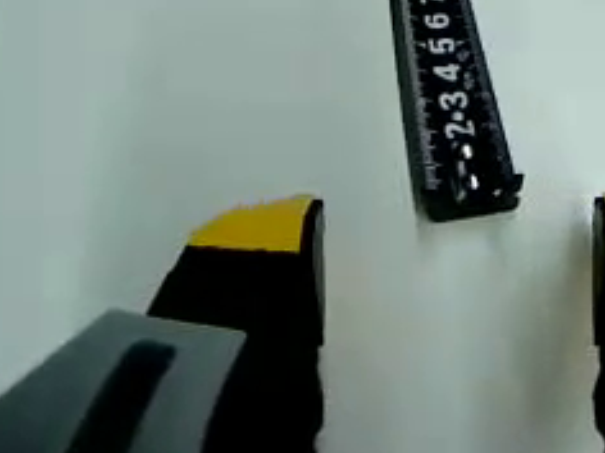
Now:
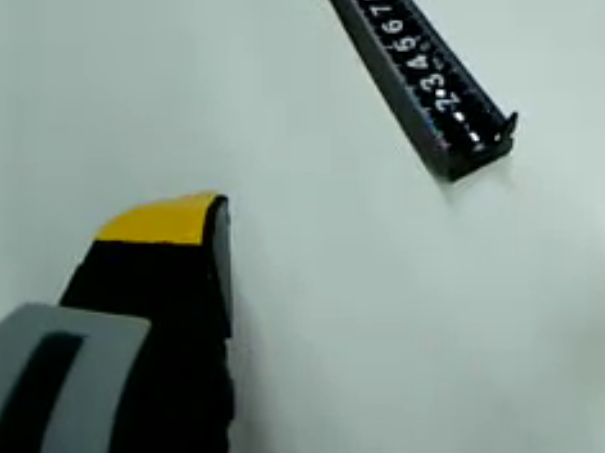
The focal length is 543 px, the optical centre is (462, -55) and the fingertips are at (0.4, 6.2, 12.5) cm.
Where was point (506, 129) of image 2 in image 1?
[512, 186]
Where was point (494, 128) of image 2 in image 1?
[498, 180]
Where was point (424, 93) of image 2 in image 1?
[438, 111]
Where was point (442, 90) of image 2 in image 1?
[460, 114]
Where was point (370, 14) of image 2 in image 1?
[416, 0]
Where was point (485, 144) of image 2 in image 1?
[480, 195]
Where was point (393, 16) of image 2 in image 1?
[442, 9]
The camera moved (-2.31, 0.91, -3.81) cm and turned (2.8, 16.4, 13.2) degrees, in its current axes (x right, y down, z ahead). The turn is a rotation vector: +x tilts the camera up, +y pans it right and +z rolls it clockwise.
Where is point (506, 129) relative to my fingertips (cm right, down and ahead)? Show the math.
Match in image 1: (512, 186)
Lens distortion: significant, but it mostly cancels in the depth
With the camera's turn undone = (512, 186) rotated by (-2.8, -16.4, -13.2) degrees = (415, 218)
Shift in x = 415 − 506 = -91 px
Pixels from centre = 415 − 462 = -47 px
Depth = (focal length × move right − pixels from centre × move ahead) ÷ shift = (543 × (-2.31) − (-47) × (-3.81)) ÷ (-91) = (-1254.33 − 179.07) ÷ (-91) = -1433.4 ÷ (-91) = 15.8 cm
Right of the camera ≈ 1.3 cm
Down from the camera ≈ 5.6 cm
From the fingertips = (right, down, depth) − fingertips = (1.3, 5.6, 15.8) − (0.4, 6.2, 12.5) = (0.9, -0.6, 3.3) cm
Between the fingers? no
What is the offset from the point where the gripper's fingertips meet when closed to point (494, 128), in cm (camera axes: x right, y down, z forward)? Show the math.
Match in image 1: (498, 180)
Lens distortion: significant, but it mostly cancels in the depth
With the camera's turn undone = (498, 180) rotated by (-2.8, -16.4, -13.2) degrees = (399, 217)
Shift in x = 399 − 494 = -95 px
Pixels from centre = 399 − 462 = -63 px
Depth = (focal length × move right − pixels from centre × move ahead) ÷ shift = (543 × (-2.31) − (-63) × (-3.81)) ÷ (-95) = (-1254.33 − 240.03) ÷ (-95) = -1494.36 ÷ (-95) = 15.7 cm
Right of the camera ≈ 0.9 cm
Down from the camera ≈ 5.5 cm
From the fingertips = (right, down, depth) − fingertips = (0.9, 5.5, 15.7) − (0.4, 6.2, 12.5) = (0.5, -0.7, 3.2) cm
Between the fingers? no
